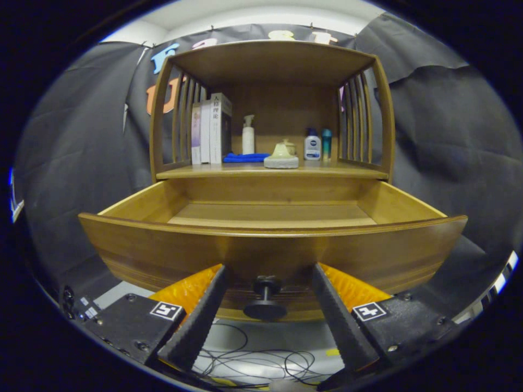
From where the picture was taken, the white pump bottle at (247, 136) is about 59.7 centimeters away.
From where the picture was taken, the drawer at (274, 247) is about 12.1 centimeters away.
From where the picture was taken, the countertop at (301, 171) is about 32.7 centimeters away.
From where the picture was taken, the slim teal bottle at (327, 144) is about 60.1 centimeters away.
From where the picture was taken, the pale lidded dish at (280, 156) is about 35.7 centimeters away.
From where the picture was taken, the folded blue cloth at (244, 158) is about 52.9 centimeters away.
